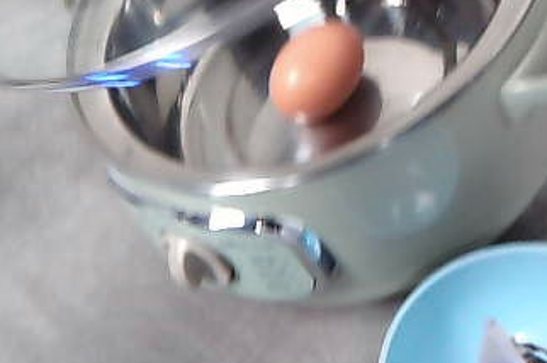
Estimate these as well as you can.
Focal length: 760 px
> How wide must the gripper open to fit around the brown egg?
4 centimetres
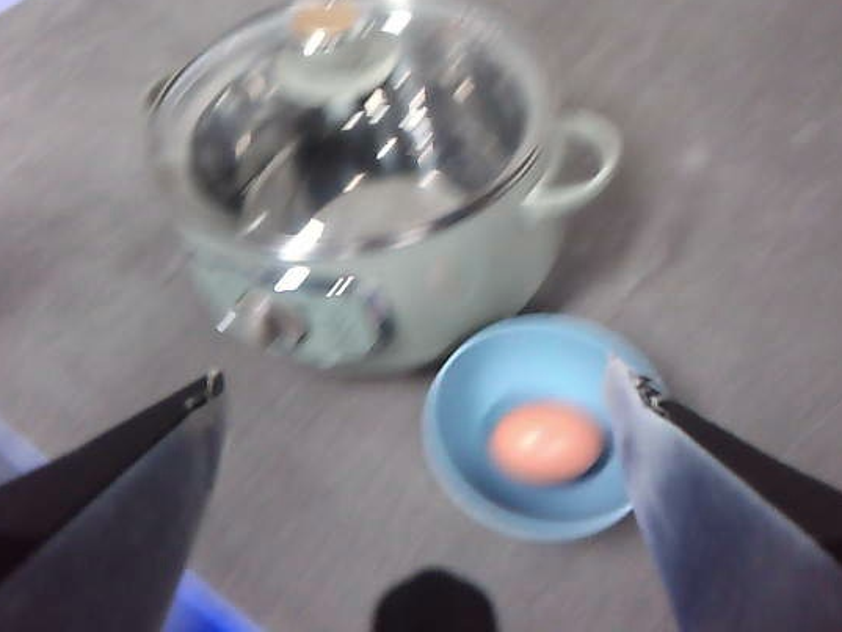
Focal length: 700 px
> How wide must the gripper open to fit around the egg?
4 centimetres
